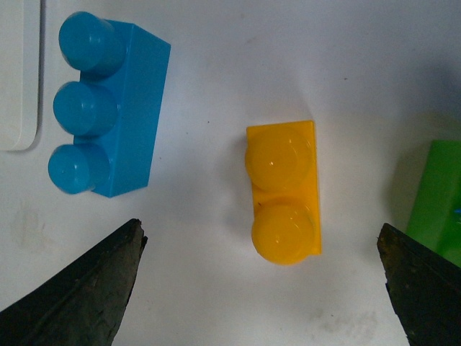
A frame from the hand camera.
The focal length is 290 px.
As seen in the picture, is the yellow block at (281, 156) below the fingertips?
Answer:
no
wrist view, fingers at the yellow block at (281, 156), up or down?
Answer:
up
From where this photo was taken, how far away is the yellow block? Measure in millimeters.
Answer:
approximately 112 mm
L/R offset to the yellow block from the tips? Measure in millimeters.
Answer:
right: 10 mm
